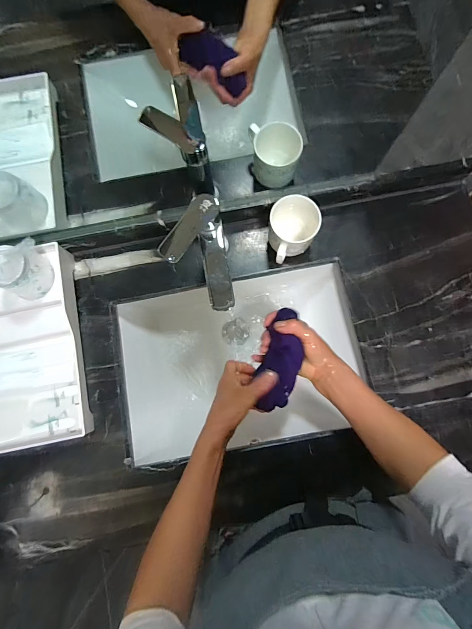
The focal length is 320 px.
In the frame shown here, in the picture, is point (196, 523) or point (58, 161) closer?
point (196, 523)

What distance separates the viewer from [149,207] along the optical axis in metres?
0.62

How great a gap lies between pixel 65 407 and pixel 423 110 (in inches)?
27.52

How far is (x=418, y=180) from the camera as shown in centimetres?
58.3

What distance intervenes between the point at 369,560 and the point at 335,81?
782 millimetres

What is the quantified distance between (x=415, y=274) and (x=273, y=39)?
1.959ft

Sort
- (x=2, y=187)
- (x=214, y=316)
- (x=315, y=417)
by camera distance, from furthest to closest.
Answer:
(x=214, y=316) > (x=315, y=417) > (x=2, y=187)

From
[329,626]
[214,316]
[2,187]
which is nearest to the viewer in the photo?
[329,626]

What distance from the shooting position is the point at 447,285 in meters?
0.57

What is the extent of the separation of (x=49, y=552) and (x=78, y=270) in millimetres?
483

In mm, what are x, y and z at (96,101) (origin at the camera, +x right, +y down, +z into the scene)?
(-296, -452, 673)

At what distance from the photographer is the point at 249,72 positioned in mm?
592

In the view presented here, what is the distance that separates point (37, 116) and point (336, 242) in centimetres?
63.4

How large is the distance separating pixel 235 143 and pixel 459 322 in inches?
25.01

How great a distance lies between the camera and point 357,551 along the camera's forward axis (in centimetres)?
29.9

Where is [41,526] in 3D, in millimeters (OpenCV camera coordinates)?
(-320, 348, 521)

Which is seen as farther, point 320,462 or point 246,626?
point 320,462

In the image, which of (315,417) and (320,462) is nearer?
(320,462)

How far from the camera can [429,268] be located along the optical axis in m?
0.57

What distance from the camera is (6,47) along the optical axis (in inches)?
26.76

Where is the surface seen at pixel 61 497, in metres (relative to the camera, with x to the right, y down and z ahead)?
(-0.293, 0.308, 0.533)

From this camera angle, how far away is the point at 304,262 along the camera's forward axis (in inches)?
23.26

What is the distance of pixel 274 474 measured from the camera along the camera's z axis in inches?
20.93
